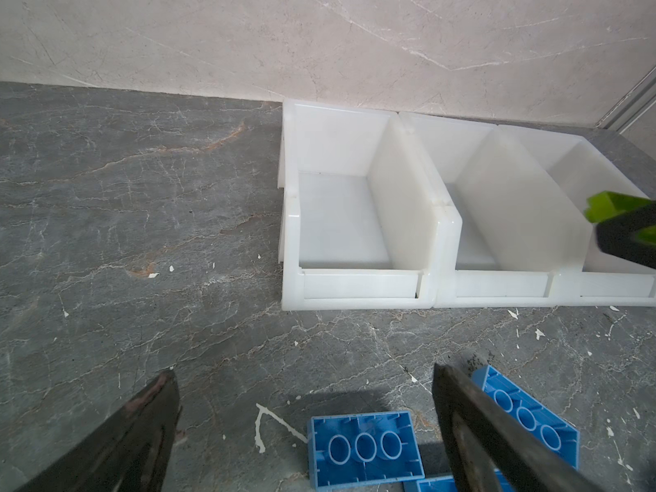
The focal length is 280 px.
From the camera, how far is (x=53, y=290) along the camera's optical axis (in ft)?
0.64

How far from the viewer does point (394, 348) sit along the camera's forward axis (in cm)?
23.0

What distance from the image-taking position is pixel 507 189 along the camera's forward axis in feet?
0.96

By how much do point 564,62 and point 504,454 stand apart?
0.67 metres

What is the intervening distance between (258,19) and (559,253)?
1.371ft

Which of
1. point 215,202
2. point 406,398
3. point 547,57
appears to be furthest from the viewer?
point 547,57

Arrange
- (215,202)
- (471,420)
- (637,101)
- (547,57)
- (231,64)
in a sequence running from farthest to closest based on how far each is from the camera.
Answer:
(637,101), (547,57), (231,64), (215,202), (471,420)

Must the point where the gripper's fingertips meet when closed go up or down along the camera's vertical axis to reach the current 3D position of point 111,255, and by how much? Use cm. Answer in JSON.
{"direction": "up", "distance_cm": 3.9}

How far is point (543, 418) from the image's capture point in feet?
0.68

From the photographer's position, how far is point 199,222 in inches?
10.04

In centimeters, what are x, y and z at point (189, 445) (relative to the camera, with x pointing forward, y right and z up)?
(16.7, -8.4, -11.2)

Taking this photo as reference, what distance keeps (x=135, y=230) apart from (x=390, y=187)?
0.24 m

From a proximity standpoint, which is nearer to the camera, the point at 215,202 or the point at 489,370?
the point at 489,370

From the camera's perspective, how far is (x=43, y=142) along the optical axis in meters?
0.27

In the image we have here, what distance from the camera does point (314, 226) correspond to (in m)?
0.28

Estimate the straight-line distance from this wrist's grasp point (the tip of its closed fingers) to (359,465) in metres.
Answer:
0.11

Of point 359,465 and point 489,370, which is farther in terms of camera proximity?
point 489,370

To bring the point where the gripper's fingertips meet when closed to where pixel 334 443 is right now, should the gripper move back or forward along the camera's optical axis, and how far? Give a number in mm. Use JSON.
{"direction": "forward", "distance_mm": 74}

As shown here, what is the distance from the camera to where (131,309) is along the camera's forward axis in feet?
0.66

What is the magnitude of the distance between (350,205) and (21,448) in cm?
29.2

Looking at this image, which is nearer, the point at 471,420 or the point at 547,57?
the point at 471,420

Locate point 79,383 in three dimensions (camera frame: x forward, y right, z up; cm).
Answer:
(16.9, -15.8, -8.1)

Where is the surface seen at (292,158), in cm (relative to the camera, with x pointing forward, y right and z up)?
(21.3, -2.8, 6.5)

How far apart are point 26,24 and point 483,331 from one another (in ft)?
1.95

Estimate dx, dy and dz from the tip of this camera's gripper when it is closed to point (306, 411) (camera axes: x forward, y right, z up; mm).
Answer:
(96, -9, -58)

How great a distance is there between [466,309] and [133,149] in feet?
1.23

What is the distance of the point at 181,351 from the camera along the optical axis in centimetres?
19.3
